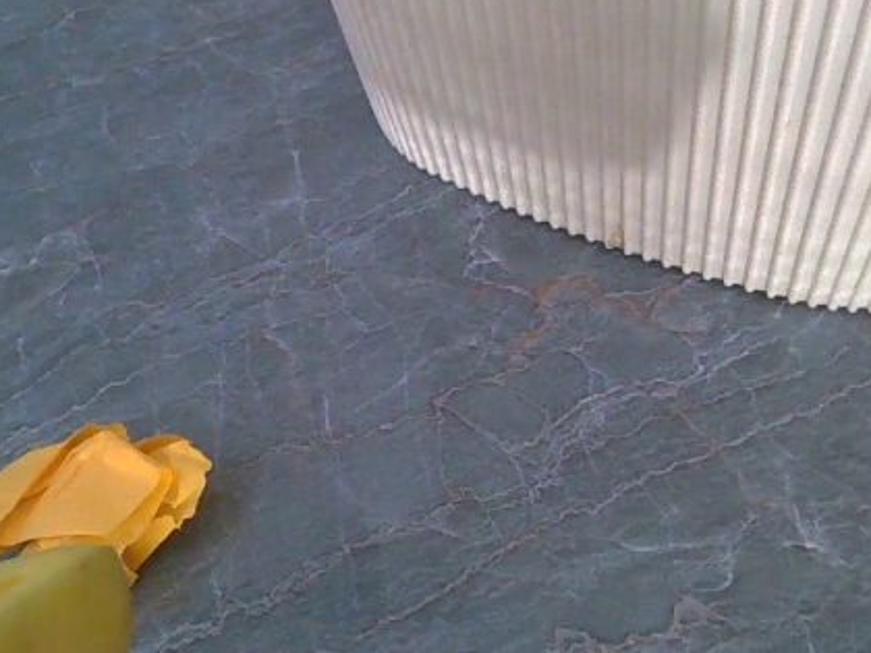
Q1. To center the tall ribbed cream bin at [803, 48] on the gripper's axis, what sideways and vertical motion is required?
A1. Right by 4.6cm, then up by 4.8cm.

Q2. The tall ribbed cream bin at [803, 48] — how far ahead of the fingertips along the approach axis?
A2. 7.4cm.

